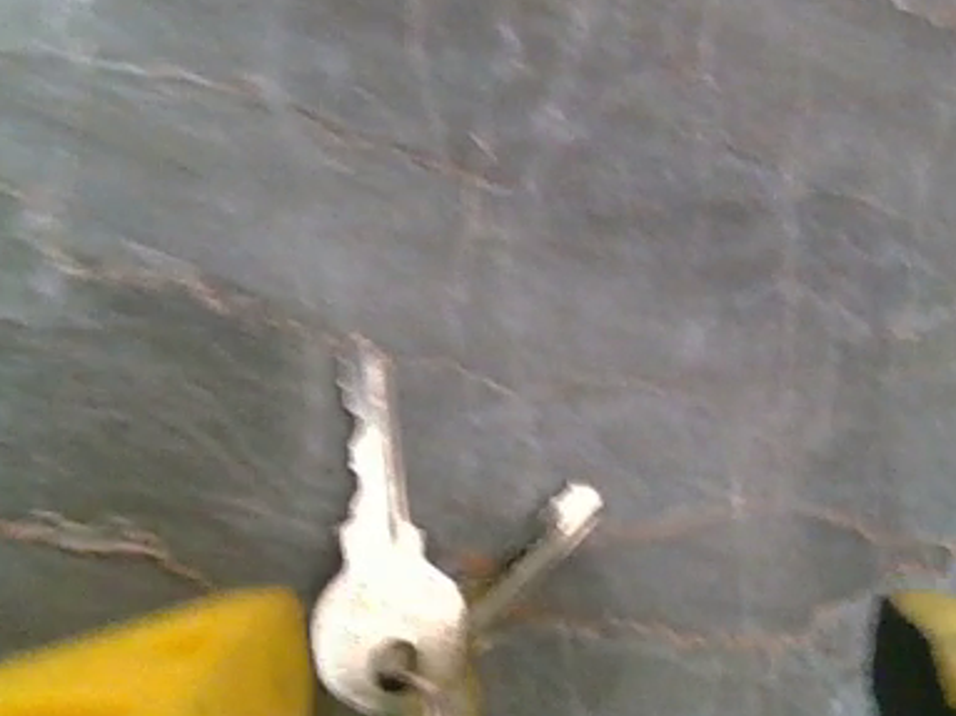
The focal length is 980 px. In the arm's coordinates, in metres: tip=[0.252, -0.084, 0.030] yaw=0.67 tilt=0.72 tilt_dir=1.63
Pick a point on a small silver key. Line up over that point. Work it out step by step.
Small silver key: at (567, 517)
Going straight down, the gripper lands at: (502, 602)
Error right in the image ≈ 0.008 m
Error up in the image ≈ 0.010 m
Image right, in the arm's axes = (cos(yaw), sin(yaw)) = (cos(0.67), sin(0.67)) = (0.784, 0.621)
Image up, in the arm's axes = (-sin(yaw), cos(yaw)) = (-0.621, 0.784)
Move = error right · image right + error up · image up = 0.008 · (0.784, 0.621) + 0.010 · (-0.621, 0.784) = (0.000, 0.013) m
New position = tip + move = (0.252, -0.084) + (0.000, 0.013) = (0.252, -0.071) m
Length of the move = √(0.000² + 0.013²) = 0.013 m
Lined up before the move (within 0.02 m)? 0.013 < 0.02, so yes
